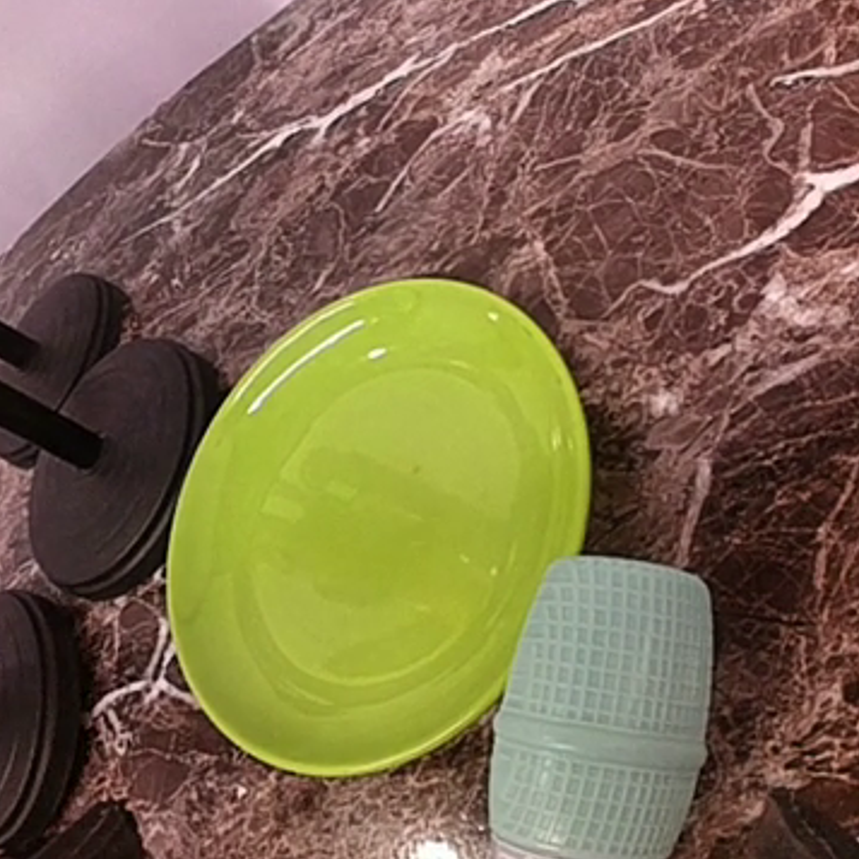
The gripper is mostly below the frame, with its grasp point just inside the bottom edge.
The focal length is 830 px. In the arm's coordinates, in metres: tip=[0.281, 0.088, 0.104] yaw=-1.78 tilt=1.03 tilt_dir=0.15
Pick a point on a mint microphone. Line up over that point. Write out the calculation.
Mint microphone: pixel (605, 711)
Where the gripper would land: (616, 842)
Gap right in the image ≈ 0.000 m
Gap up in the image ≈ 0.025 m
Image right, in the arm's axes = (cos(yaw), sin(yaw)) = (cos(-1.78), sin(-1.78)) = (-0.208, -0.978)
Image up, in the arm's axes = (-sin(yaw), cos(yaw)) = (0.978, -0.208)
Move = gap right × image right + gap up × image up = 0.000 × (-0.208, -0.978) + 0.025 × (0.978, -0.208) = (0.024, -0.005) m
Goal = tip + move = (0.281, 0.088) + (0.024, -0.005) = (0.305, 0.083) m
Length of the move = √(0.024² + (-0.005)²) = 0.025 m
Lined up before moving (within 0.02 m)? 0.025 ≥ 0.02, so no
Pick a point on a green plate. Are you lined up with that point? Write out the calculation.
Green plate: pixel (391, 477)
Where the gripper would land: (616, 842)
Gap right in the image ≈ -0.074 m
Gap up in the image ≈ 0.106 m
Image right, in the arm's axes = (cos(yaw), sin(yaw)) = (cos(-1.78), sin(-1.78)) = (-0.208, -0.978)
Image up, in the arm's axes = (-sin(yaw), cos(yaw)) = (0.978, -0.208)
Move = gap right × image right + gap up × image up = -0.074 × (-0.208, -0.978) + 0.106 × (0.978, -0.208) = (0.119, 0.050) m
Goal = tip + move = (0.281, 0.088) + (0.119, 0.050) = (0.400, 0.138) m
Length of the move = √(0.119² + 0.050²) = 0.129 m
Lined up (within 0.02 m)? 0.129 ≥ 0.02, so no
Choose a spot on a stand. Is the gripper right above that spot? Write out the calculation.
Stand: pixel (1, 706)
Where the gripper would land: (616, 842)
Gap right in the image ≈ -0.250 m
Gap up in the image ≈ 0.041 m
Image right, in the arm's axes = (cos(yaw), sin(yaw)) = (cos(-1.78), sin(-1.78)) = (-0.208, -0.978)
Image up, in the arm's axes = (-sin(yaw), cos(yaw)) = (0.978, -0.208)
Move = gap right × image right + gap up × image up = -0.250 × (-0.208, -0.978) + 0.041 × (0.978, -0.208) = (0.092, 0.236) m
Goal = tip + move = (0.281, 0.088) + (0.092, 0.236) = (0.373, 0.324) m
Length of the move = √(0.092² + 0.236²) = 0.253 m
Lined up (within 0.02 m)? 0.253 ≥ 0.02, so no
